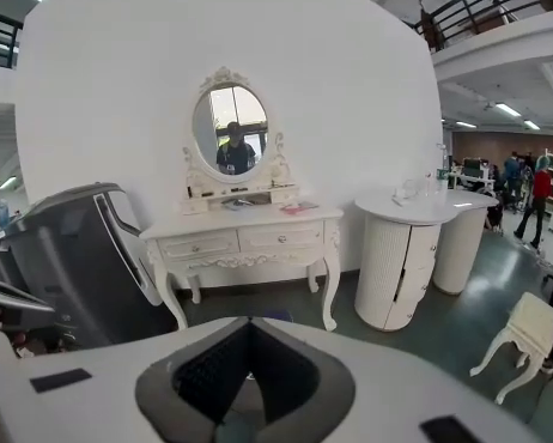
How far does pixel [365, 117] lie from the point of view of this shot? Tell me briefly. Around 110.2 cm.
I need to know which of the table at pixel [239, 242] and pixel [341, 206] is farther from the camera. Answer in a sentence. Pixel [341, 206] sits farther back.
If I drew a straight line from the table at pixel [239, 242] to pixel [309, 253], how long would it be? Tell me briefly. ~33.2 cm
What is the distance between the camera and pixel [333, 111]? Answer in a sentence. It's about 106.2 cm away.
